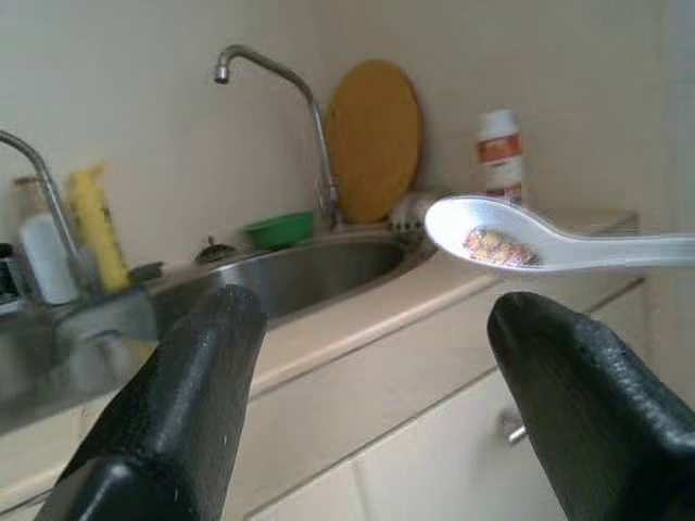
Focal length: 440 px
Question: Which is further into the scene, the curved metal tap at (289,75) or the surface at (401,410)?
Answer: curved metal tap at (289,75)

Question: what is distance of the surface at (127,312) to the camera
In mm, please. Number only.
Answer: 571

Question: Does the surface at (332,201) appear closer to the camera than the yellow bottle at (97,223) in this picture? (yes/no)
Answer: no

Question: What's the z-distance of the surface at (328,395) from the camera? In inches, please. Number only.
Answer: 11.3

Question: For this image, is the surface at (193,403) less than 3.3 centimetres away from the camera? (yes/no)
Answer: no

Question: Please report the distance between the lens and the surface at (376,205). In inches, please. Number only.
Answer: 31.5

